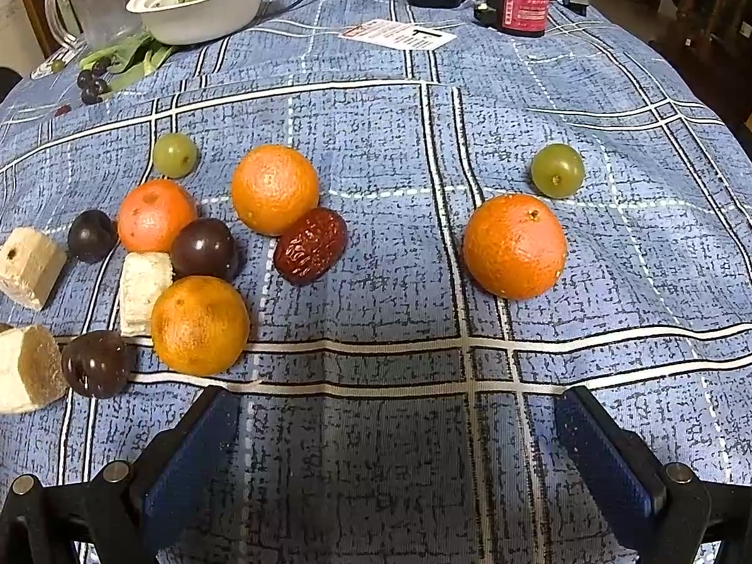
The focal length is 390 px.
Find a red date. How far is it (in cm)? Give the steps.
Pixel: (312, 246)
Edges: (281, 275), (342, 217)
Span in pixels = sqrt((342 - 281)^2 + (275 - 217)^2) = 84 px
Physical span: about 2.9 cm
Depth = focal length * physical span / span in pixels = 390 * 2.9 / 84 = 13.5 cm
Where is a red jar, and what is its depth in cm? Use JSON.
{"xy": [521, 10], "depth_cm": 25.5}
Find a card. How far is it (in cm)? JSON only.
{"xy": [398, 33], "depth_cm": 26.7}
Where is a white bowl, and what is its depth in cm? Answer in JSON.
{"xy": [200, 4], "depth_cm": 22.9}
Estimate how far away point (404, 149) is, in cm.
17.9
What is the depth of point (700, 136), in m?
0.174
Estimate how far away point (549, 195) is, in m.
0.156
